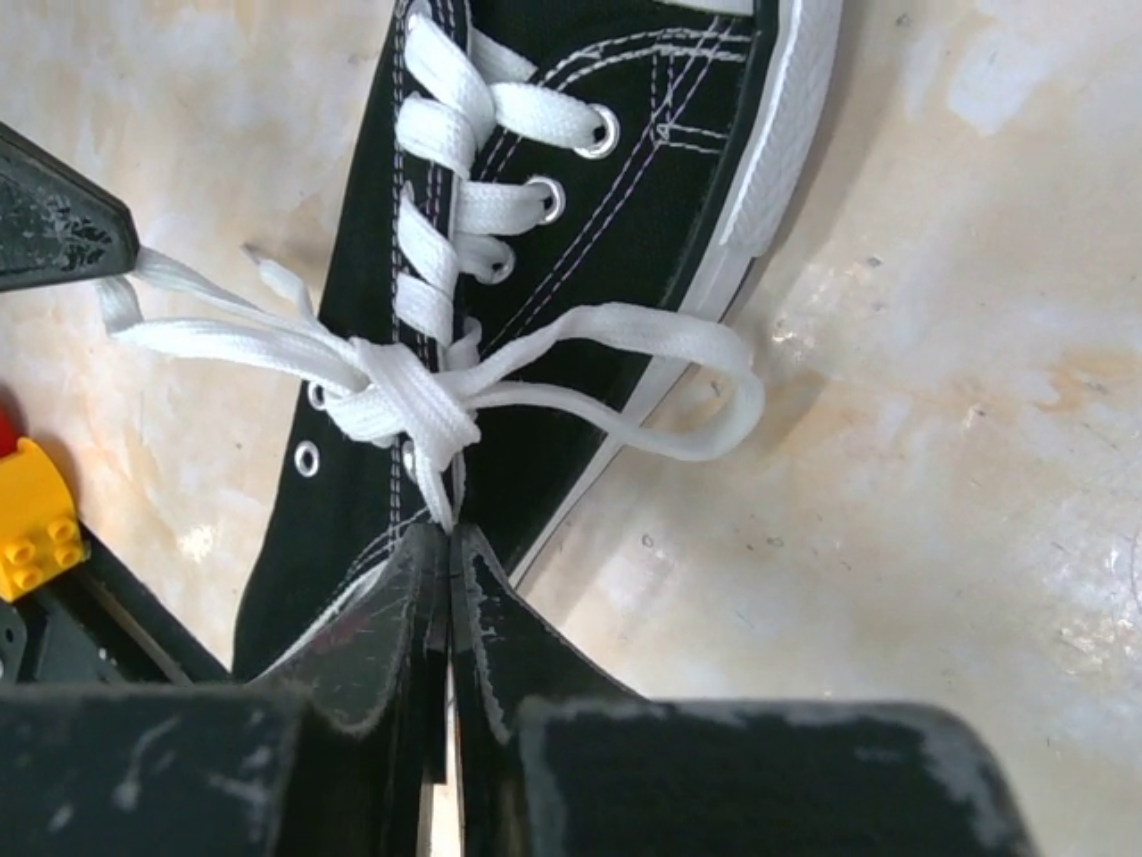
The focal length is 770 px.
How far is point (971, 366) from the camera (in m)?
0.144
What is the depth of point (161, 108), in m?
0.245
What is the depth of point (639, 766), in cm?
3.2
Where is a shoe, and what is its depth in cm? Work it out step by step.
Position in the image: (507, 138)
Endpoints: (379, 61), (573, 487)
Size in pixels = √((573 - 379)² + (487 - 61)²) = 468 px
Physical size ≈ 9.7 cm
Depth = focal length × physical size / size in pixels = 770 × 9.7 / 468 = 16.0 cm
